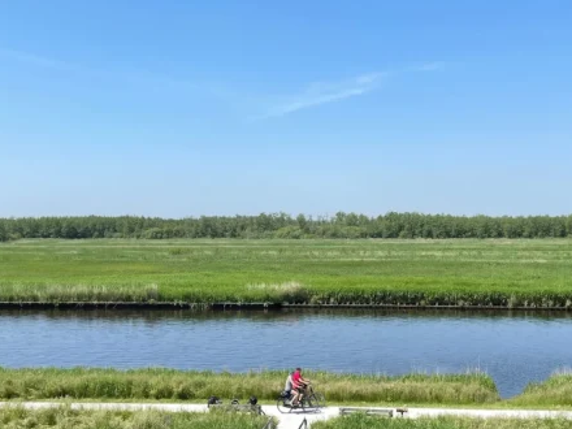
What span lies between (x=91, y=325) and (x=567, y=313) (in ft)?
133

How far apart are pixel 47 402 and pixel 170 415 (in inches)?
244

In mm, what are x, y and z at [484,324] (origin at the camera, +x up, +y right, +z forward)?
(-8778, 15768, 56962)

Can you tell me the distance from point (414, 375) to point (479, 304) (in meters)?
33.7

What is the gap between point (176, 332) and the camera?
53582 millimetres

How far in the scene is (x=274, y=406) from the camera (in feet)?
91.0

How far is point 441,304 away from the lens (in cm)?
6620

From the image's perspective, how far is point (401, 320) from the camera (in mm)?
59420

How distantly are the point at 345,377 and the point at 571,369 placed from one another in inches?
560

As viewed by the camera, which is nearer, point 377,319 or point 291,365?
point 291,365

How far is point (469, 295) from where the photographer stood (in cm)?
6593

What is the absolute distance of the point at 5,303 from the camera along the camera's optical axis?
6818 cm

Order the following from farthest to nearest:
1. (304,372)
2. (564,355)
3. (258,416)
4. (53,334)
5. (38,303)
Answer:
(38,303)
(53,334)
(564,355)
(304,372)
(258,416)

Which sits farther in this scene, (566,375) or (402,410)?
(566,375)

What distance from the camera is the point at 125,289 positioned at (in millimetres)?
68650

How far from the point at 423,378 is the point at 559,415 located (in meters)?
8.27

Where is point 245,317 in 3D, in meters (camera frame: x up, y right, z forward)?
(-8.75, -3.43, 60.66)

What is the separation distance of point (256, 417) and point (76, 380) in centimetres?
1062

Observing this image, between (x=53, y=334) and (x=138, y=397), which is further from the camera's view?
(x=53, y=334)

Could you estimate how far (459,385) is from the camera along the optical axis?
31.2m

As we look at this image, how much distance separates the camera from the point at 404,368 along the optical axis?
3996 cm

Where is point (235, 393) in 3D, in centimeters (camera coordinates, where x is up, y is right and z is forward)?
(-752, -209, 3015)

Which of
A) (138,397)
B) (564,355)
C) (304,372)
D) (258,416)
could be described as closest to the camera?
(258,416)
